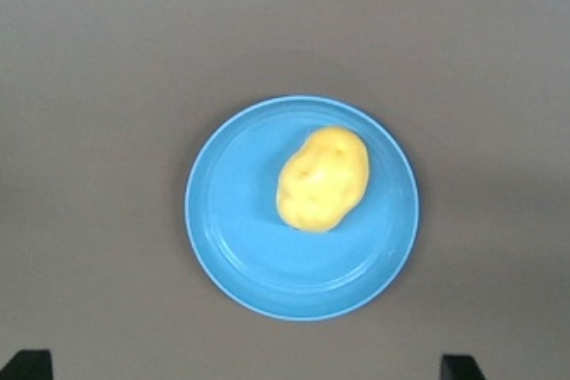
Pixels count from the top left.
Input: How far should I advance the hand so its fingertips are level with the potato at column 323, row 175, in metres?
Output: 0.360
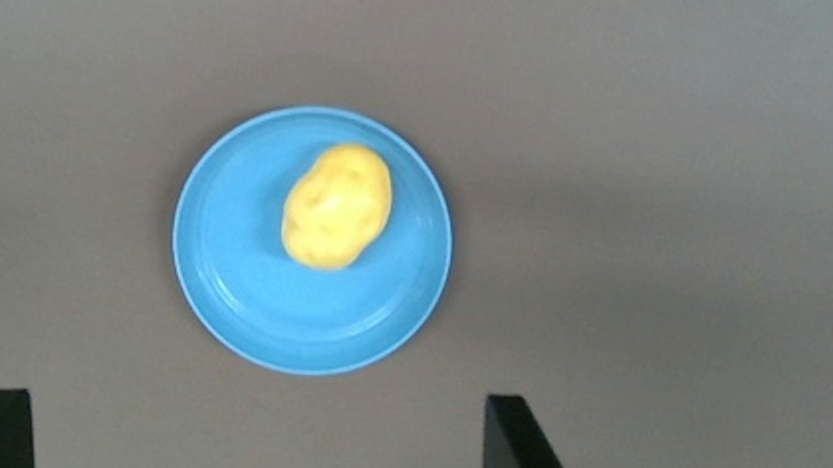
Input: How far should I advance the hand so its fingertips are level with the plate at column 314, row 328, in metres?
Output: 0.393
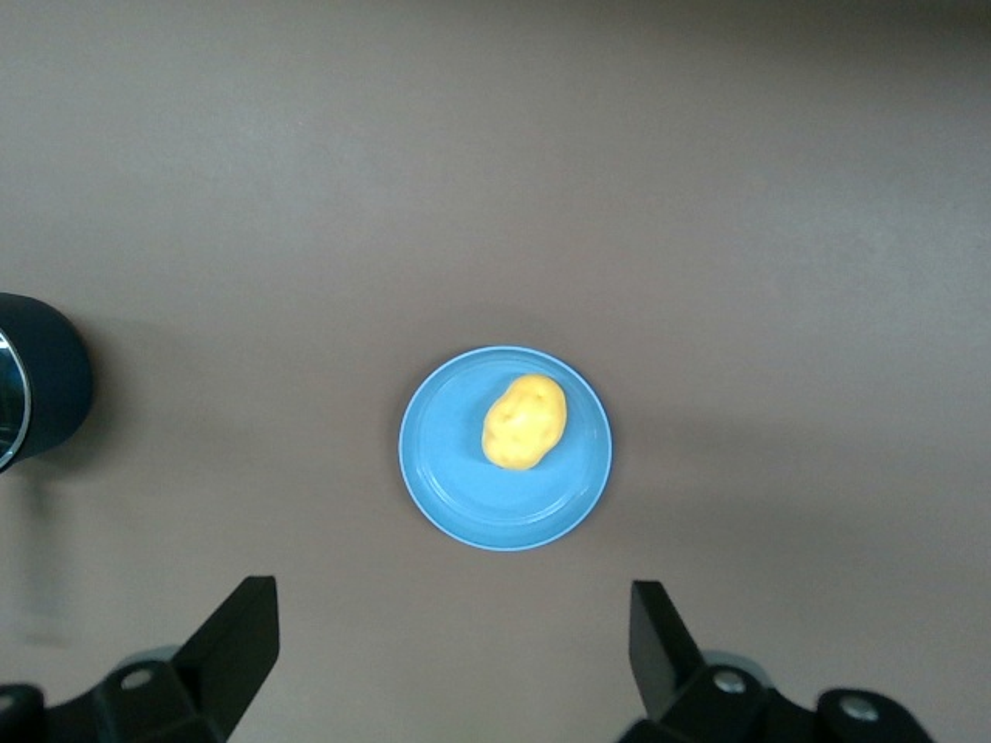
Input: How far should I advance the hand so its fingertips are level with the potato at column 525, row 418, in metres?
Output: 0.361
